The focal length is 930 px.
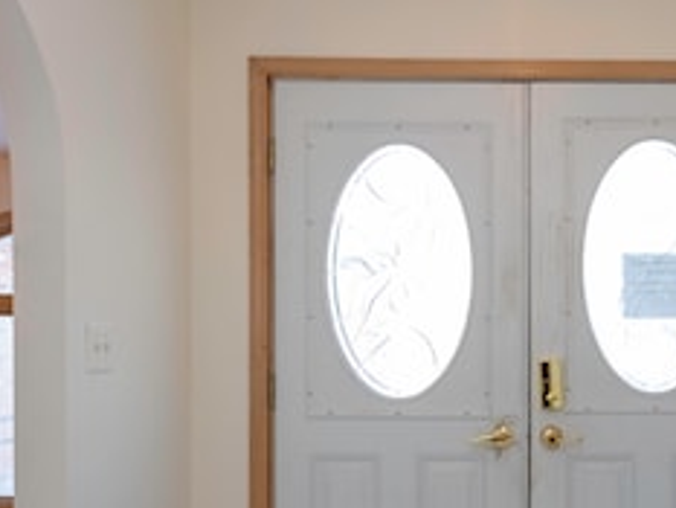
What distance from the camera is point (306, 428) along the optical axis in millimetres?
3342

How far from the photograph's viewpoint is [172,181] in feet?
10.8

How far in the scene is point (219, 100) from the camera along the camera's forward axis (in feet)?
11.5

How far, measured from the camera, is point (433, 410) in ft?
10.7

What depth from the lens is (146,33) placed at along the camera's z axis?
315cm

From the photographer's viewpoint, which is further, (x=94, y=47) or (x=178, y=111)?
(x=178, y=111)

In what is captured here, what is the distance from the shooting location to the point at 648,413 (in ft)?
10.2

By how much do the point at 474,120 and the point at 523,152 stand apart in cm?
21

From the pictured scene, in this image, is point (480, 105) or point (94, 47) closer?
point (94, 47)

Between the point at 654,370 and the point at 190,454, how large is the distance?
166cm

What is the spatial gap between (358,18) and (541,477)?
68.9 inches

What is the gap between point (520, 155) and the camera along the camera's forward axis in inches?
130

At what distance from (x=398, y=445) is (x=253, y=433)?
20.0 inches

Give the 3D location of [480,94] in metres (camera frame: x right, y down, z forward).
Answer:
(0.52, -0.57, 3.34)

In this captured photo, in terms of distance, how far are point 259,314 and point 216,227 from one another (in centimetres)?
34

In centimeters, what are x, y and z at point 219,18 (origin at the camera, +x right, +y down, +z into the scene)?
(-39, -82, 352)

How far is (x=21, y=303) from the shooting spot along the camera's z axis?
2.52 metres

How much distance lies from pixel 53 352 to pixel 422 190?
1.41m

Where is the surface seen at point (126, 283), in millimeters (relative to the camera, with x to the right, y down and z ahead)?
(-592, 95, 2879)

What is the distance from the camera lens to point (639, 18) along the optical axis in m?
3.24
